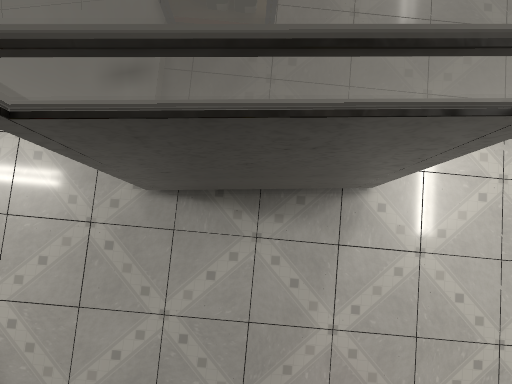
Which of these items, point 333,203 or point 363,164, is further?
point 333,203

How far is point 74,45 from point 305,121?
35.6 centimetres

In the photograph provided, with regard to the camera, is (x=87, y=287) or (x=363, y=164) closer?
(x=363, y=164)

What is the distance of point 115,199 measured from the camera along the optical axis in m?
1.566

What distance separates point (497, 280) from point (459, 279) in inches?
6.23

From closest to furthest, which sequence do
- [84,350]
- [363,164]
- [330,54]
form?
[330,54] → [363,164] → [84,350]

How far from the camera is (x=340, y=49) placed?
1.233 ft

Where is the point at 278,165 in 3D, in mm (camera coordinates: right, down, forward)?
(60, -71, 1018)

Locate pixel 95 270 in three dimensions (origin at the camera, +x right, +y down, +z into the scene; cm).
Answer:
(-64.7, 31.7, 153.4)

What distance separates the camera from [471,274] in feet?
5.141

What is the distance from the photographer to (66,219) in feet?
5.097

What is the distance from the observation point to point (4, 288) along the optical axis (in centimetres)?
151.9

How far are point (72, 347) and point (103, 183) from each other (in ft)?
2.164

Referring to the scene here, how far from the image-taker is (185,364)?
1.504 meters

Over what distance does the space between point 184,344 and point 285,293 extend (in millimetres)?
449

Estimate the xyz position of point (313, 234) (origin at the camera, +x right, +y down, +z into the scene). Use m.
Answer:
(0.237, 0.175, 1.570)

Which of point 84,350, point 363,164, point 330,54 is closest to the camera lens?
point 330,54

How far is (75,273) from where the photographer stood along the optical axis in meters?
1.531

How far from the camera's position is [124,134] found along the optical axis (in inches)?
26.73

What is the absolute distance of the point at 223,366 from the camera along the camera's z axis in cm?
150.7

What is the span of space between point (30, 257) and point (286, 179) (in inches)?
42.74

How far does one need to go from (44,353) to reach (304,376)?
3.377ft

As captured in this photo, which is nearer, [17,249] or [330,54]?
[330,54]
